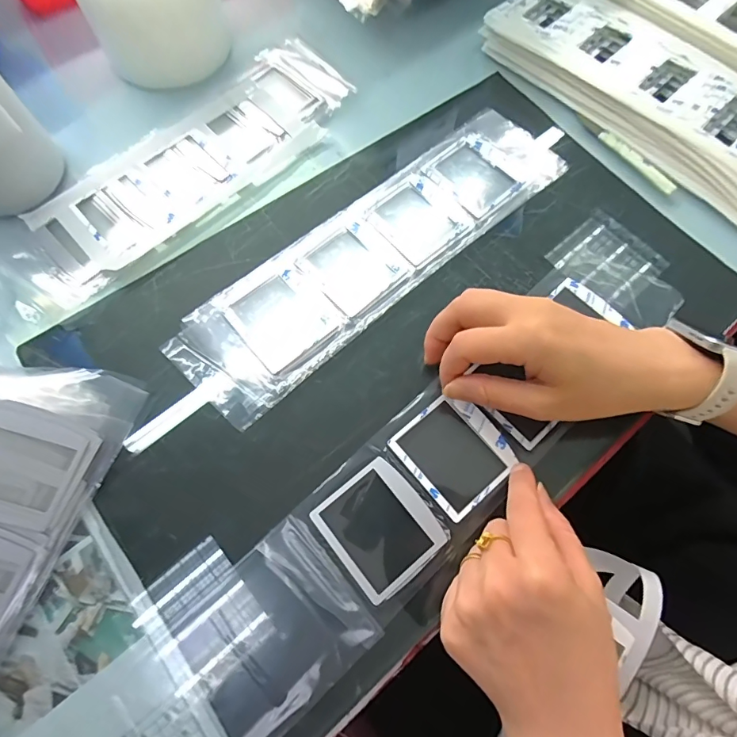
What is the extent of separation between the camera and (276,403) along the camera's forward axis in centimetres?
30.3

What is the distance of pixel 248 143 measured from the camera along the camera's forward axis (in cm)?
37.2

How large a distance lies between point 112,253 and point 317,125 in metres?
0.20

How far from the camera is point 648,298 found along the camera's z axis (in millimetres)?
331

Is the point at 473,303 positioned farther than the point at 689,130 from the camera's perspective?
No

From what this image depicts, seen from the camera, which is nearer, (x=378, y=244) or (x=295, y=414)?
(x=295, y=414)

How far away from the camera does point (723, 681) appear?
23.9cm

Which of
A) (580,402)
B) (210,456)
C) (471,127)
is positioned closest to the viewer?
(580,402)

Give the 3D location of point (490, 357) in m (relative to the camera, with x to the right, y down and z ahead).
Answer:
(0.070, -0.007, 0.255)

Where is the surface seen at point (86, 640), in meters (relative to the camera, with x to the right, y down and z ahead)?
(-0.164, 0.159, 0.258)

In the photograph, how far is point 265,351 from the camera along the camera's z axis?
310mm

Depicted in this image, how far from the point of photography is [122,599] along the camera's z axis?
0.869 feet

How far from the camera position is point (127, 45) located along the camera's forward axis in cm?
37.1

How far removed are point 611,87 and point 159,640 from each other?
516mm

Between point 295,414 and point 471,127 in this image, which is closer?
point 295,414

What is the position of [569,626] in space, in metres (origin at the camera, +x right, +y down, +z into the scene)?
(0.091, 0.117, 0.201)

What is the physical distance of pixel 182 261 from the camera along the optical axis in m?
0.34

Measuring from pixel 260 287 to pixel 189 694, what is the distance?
10.06 inches

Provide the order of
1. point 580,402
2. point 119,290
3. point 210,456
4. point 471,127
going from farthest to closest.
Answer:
point 471,127
point 119,290
point 210,456
point 580,402

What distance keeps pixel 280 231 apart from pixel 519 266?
0.19 metres

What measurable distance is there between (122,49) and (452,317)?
1.198 feet

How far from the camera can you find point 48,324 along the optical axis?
324mm

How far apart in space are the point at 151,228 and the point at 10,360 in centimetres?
13.9
